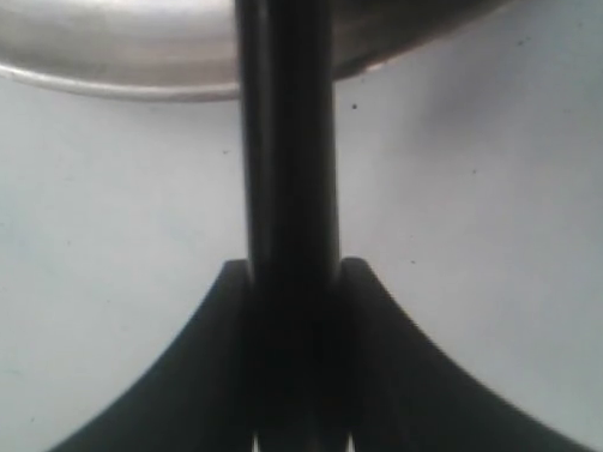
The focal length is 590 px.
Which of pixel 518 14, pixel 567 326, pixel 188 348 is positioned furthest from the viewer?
pixel 567 326

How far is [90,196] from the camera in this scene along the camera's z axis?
15.5cm

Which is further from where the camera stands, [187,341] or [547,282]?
[547,282]

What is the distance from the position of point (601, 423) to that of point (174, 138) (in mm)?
136

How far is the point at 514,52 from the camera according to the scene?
0.121 metres

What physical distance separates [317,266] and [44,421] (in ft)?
0.478

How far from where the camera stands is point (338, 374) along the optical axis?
0.351 feet

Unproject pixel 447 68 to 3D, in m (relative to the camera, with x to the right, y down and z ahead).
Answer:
(0.031, -0.033, 0.124)

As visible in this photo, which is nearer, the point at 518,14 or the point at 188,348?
the point at 188,348

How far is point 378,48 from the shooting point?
0.121 meters

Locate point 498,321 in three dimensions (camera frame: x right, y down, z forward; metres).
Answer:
(0.050, 0.024, 0.156)

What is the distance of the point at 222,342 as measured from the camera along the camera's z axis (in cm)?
9.0

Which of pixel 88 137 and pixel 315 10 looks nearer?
pixel 315 10

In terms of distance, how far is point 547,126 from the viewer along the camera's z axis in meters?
0.128

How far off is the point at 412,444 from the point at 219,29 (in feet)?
0.304

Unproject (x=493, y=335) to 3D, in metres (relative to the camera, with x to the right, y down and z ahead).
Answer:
(0.049, 0.028, 0.158)

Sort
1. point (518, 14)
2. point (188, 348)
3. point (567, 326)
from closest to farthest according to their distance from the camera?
1. point (188, 348)
2. point (518, 14)
3. point (567, 326)

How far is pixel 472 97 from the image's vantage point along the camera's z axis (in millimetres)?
127

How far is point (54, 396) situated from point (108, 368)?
25 millimetres

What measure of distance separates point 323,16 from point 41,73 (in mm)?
75

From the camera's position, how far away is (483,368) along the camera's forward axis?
6.44 inches

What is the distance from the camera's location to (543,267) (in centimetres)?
14.6

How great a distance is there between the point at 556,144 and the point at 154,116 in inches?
3.61
